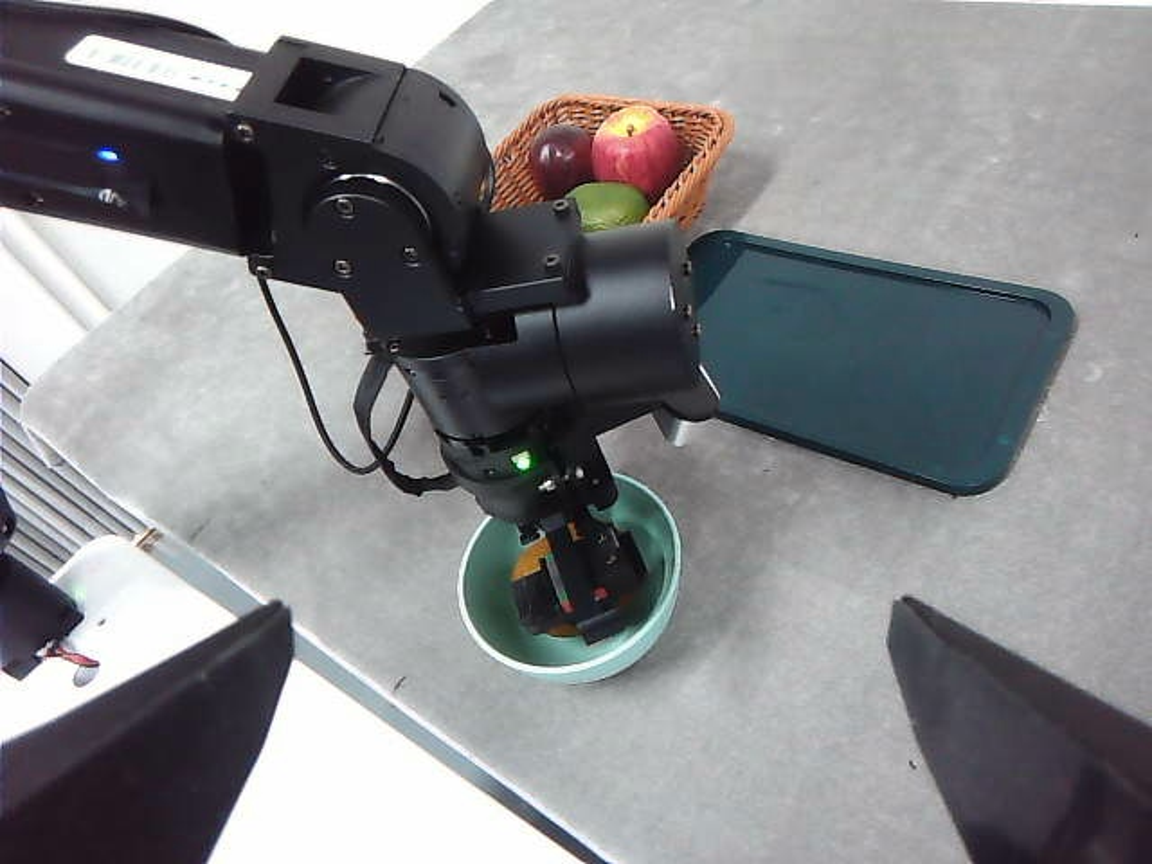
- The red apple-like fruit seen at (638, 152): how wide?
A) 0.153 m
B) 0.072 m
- B) 0.072 m
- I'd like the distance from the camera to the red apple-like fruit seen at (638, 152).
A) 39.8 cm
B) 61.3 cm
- B) 61.3 cm
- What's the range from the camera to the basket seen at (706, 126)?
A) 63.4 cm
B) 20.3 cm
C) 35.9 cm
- A) 63.4 cm
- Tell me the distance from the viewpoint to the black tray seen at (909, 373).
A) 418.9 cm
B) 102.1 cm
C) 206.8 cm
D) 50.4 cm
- D) 50.4 cm
